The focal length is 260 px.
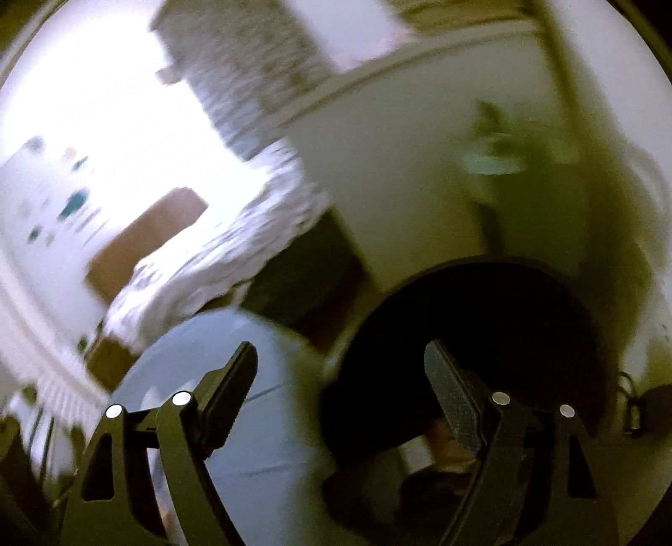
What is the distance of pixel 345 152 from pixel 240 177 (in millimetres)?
2096

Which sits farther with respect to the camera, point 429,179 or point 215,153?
point 215,153

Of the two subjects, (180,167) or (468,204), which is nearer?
(468,204)

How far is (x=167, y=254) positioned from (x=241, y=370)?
2.368 metres

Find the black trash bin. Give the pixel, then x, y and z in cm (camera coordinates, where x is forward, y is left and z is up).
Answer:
[483, 303], at (27.1, -17.0, -2.6)

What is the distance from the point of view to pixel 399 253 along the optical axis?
64.0cm

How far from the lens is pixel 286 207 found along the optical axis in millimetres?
945

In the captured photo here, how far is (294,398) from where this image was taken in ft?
0.576

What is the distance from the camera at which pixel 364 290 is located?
104.1cm

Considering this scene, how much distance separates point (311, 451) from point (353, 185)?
0.519m

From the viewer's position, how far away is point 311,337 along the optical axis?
0.802m

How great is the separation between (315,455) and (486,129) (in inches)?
17.33

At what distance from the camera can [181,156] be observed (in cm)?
217.3

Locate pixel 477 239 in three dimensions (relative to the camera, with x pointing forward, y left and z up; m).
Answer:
(0.508, -0.304, 0.090)

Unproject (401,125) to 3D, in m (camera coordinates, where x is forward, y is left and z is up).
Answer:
(0.405, -0.114, 0.282)

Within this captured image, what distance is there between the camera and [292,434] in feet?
0.488

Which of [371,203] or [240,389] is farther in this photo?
[371,203]

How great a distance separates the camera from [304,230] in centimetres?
91.9
